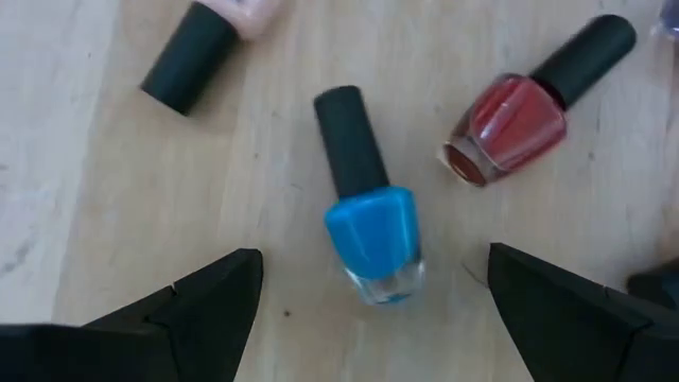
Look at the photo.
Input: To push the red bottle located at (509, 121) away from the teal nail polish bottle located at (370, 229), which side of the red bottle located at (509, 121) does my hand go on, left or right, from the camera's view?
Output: left
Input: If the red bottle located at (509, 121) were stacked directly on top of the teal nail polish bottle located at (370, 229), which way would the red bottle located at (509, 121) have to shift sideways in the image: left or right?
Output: left
